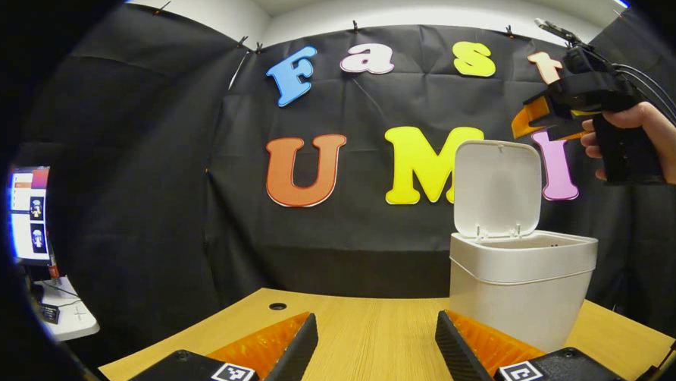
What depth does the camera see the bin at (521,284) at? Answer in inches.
7.2 in.
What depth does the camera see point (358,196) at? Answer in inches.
30.2 in.
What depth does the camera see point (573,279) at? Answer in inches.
6.3 in.
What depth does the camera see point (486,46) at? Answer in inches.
28.5 in.
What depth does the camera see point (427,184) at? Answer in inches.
28.6 in.
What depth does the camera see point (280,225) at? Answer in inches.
31.7 in.
